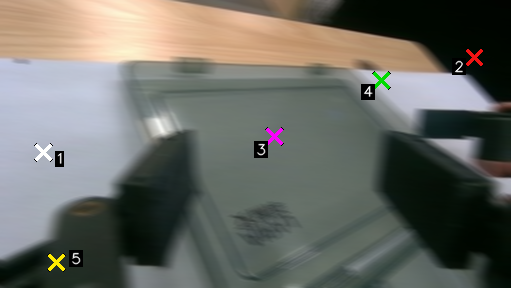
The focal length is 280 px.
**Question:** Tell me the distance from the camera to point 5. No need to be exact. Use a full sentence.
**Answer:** The depth of point 5 is 2 inches.

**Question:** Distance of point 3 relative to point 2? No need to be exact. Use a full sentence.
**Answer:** The distance separating point 2 and point 3 is roughly 43 inches.

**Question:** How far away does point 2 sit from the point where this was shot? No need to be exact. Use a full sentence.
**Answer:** The image puts point 2 at a depth of 37 inches.

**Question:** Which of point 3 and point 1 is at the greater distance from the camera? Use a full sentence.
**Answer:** As for point 3 and point 1, the farther away is point 3.

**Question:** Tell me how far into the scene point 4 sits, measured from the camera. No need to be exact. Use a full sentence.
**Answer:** The depth of point 4 is 12 inches.

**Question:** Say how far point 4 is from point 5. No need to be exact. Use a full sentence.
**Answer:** Measured point to point, point 4 and point 5 are 13 inches apart.

